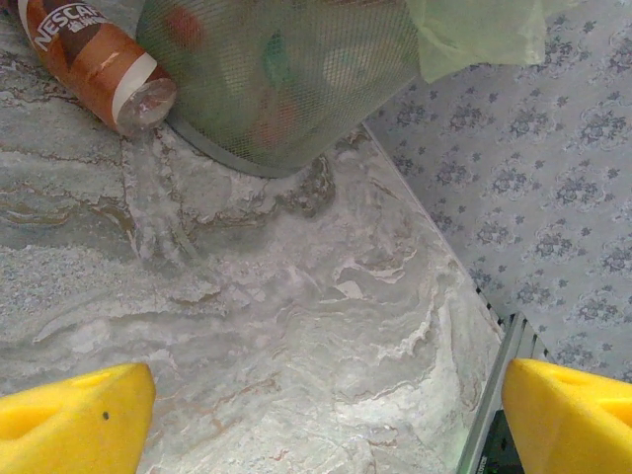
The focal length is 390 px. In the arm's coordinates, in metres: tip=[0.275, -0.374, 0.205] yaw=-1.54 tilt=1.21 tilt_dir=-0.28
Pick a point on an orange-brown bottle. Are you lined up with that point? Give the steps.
Orange-brown bottle: pixel (86, 51)
Spot straight below the gripper: (112, 462)
Offset right in the picture ≈ -0.104 m
Offset up in the picture ≈ 0.222 m
Picture right, in the arm's axes = (cos(yaw), sin(yaw)) = (cos(-1.54), sin(-1.54)) = (0.031, -1.000)
Picture up, in the arm's axes = (-sin(yaw), cos(yaw)) = (1.000, 0.031)
Move = offset right × picture right + offset up × picture up = -0.104 × (0.031, -1.000) + 0.222 × (1.000, 0.031) = (0.219, 0.111) m
Target = tip + move = (0.275, -0.374) + (0.219, 0.111) = (0.494, -0.263) m
Distance to move = √(0.219² + 0.111²) = 0.246 m
Lined up (within 0.02 m)? 0.246 ≥ 0.02, so no
